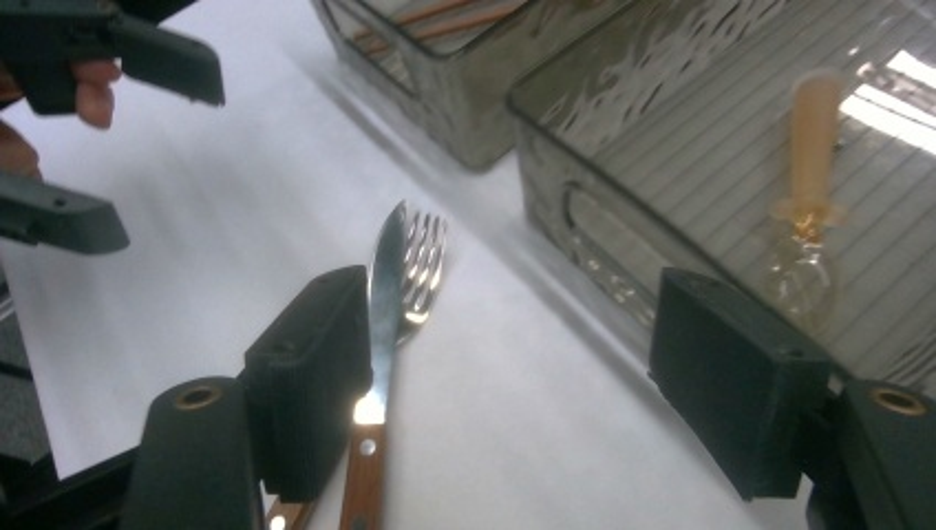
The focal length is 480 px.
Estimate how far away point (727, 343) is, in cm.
7.4
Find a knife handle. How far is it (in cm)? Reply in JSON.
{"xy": [369, 436], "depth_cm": 19.0}
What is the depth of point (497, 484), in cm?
18.5
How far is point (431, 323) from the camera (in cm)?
22.0
